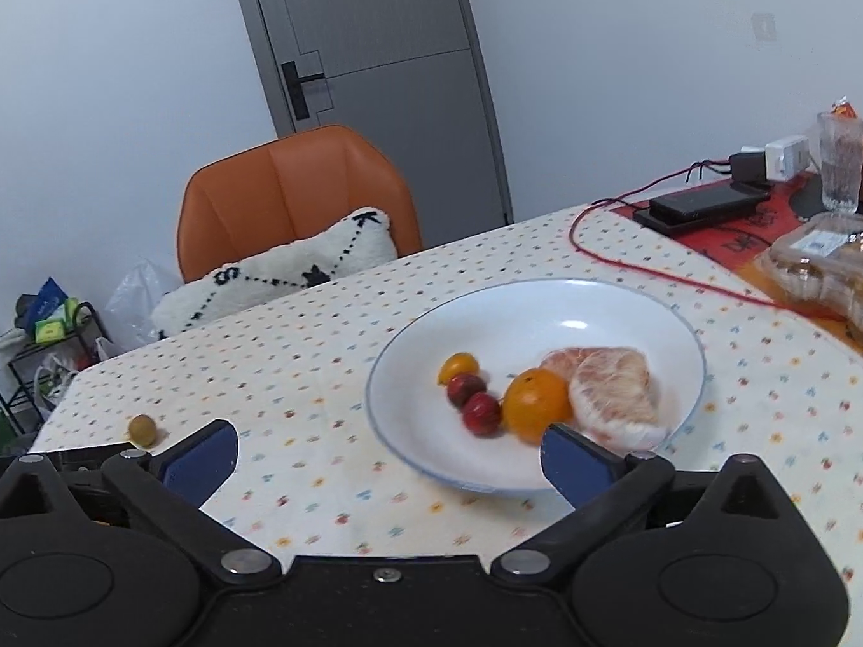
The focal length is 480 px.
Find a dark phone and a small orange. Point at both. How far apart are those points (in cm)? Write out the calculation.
Dark phone: pixel (717, 200), depth ≈ 46.3 cm
Small orange: pixel (533, 403), depth ≈ 24.6 cm
Offset in the image plane ≈ 36.9 cm
Depth offset = 46.3 − 24.6 = 21.7 cm
Distance = √(offset in the image plane² + depth offset²) = √(36.9² + 21.7²) = 42.8 cm
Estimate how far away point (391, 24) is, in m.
1.651
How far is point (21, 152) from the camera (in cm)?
148.3
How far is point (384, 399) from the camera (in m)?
0.289
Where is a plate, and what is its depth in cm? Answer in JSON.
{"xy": [509, 326], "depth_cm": 35.4}
